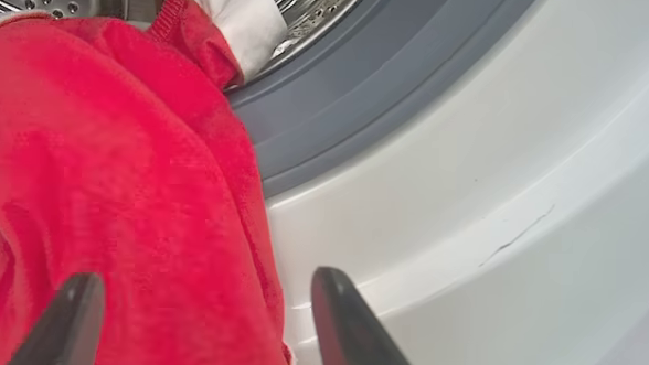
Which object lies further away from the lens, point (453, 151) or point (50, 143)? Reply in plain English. As for point (453, 151) and point (50, 143), the farther away is point (453, 151).
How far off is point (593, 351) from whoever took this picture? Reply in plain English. Point (593, 351) appears at a camera distance of 328 mm.
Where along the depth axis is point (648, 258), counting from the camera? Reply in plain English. Relative to the camera, point (648, 258) sits at a depth of 283 mm.
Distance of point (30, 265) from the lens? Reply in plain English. The distance between the lens and point (30, 265) is 149 mm.
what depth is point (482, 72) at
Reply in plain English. The range from the camera to point (482, 72) is 217 mm.
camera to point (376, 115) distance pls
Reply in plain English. Along the camera's viewing axis, point (376, 115) is 219 mm out.
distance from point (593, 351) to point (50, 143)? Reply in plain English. The straight-line distance between point (593, 351) and point (50, 143) is 309 mm.
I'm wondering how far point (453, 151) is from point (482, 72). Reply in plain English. The Euclidean distance from point (482, 72) to point (453, 151) measures 33 mm.
